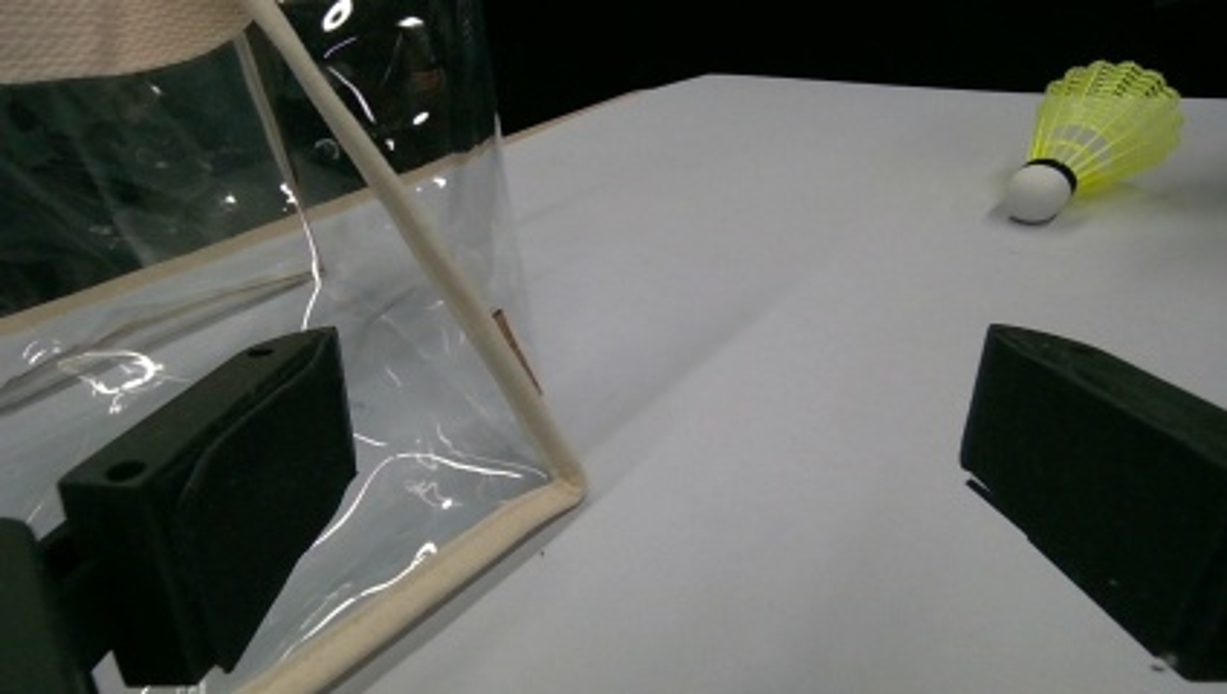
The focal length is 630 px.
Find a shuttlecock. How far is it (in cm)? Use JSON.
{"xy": [1109, 120], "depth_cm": 30.0}
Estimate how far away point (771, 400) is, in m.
0.22
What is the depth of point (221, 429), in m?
0.07
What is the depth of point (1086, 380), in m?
0.07
